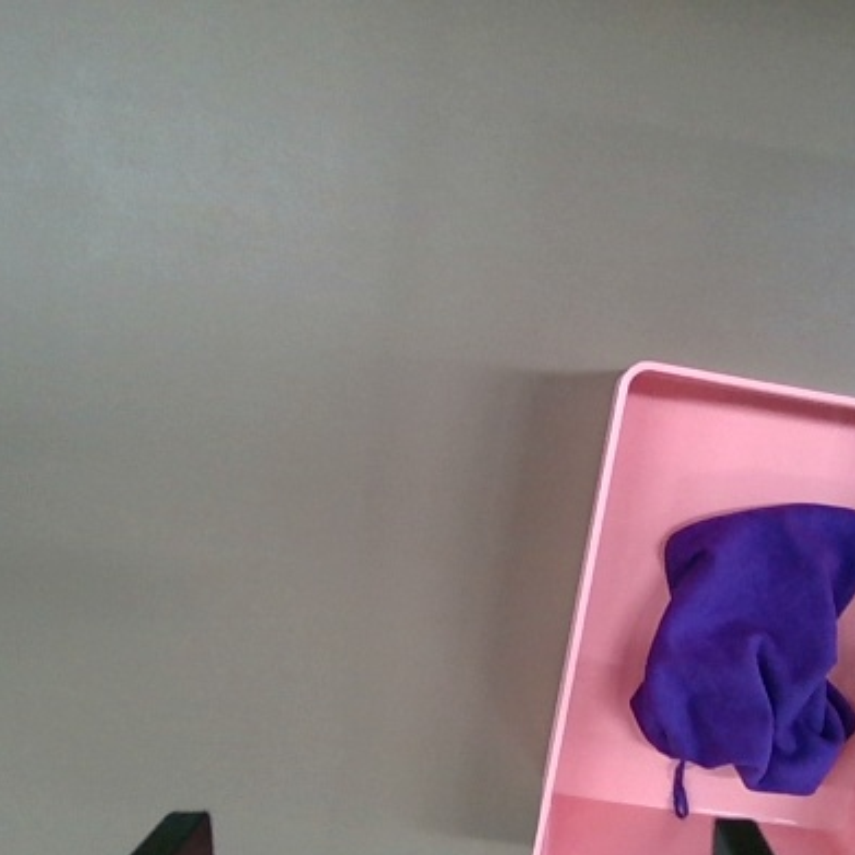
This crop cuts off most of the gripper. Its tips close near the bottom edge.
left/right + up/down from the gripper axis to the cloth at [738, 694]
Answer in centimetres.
right 14.6 centimetres / down 8.7 centimetres
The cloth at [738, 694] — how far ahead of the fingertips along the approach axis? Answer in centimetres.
approx. 35.9 centimetres
